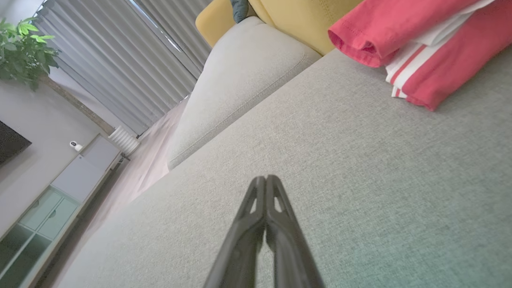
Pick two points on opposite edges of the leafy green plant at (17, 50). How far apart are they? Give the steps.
True size ≈ 65.4 cm
Endpoints: (16, 24), (19, 83)
Size in pixels = √((19 − 16)² + (83 − 24)²) = 59 px
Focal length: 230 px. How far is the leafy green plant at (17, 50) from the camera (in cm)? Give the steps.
Distance from the camera = focal length × true size ÷ size in pixels = 230 × 65.4 ÷ 59 = 254.9 cm
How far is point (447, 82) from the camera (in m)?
0.162
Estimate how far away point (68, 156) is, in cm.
272.7
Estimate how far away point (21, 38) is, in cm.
250.0
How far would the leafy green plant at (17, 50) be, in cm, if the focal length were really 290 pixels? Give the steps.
Distance from the camera = focal length × true size ÷ size in pixels = 290 × 65.4 ÷ 59 = 321.5 cm
